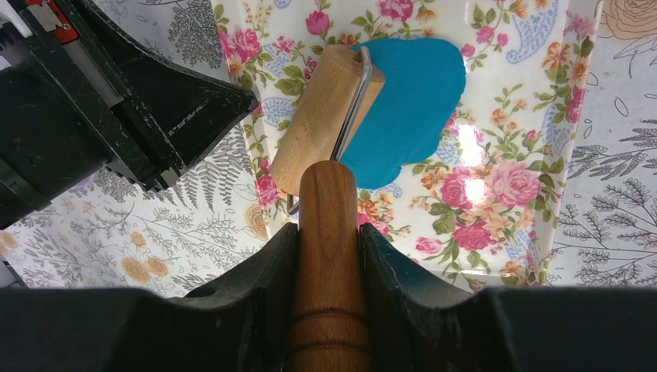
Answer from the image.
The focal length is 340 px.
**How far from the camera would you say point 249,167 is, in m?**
around 0.284 m

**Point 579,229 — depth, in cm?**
around 22.7 cm

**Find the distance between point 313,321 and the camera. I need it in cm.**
around 10.3 cm

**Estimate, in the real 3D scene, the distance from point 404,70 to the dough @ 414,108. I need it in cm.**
around 2.5 cm

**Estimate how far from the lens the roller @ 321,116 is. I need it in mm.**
around 196 mm

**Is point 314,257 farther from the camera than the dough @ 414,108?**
nope

